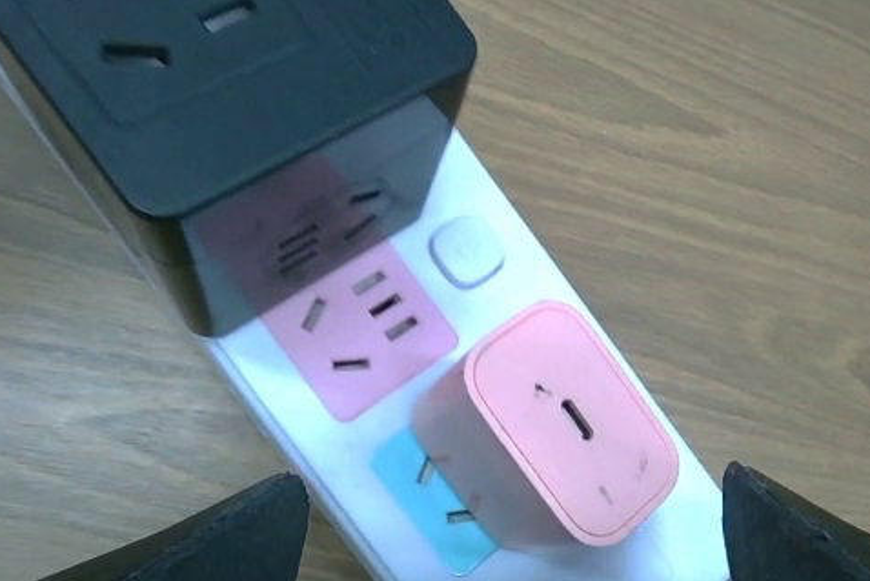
In this photo, which edge of the pink plug faces toward the black cube adapter: right or left? Left
If you edit the photo so the pink plug and the black cube adapter trade places, would the black cube adapter then be on the left or right of the pink plug? Right
With y measured upward from the image's bottom edge, is the y of the pink plug greater than the y of the black cube adapter? No
